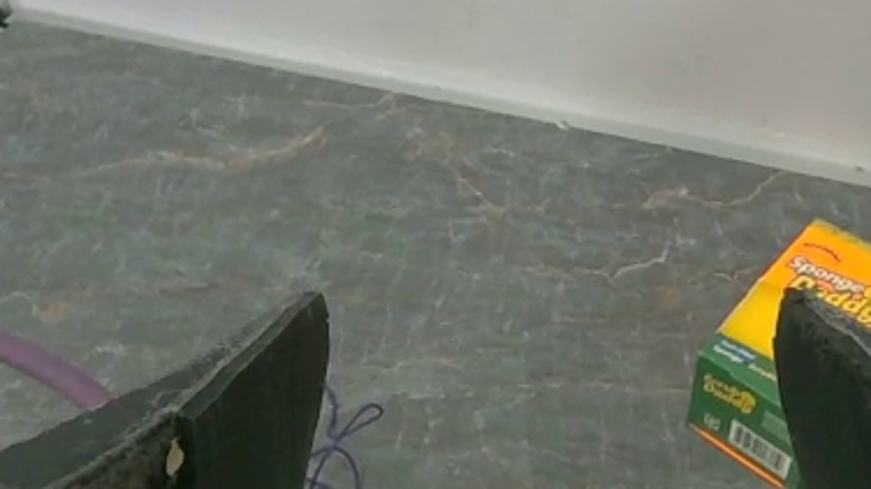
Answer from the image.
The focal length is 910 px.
(1) How far is the sponge box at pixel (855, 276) from the end effector fingertips?
Solution: 37.5 cm
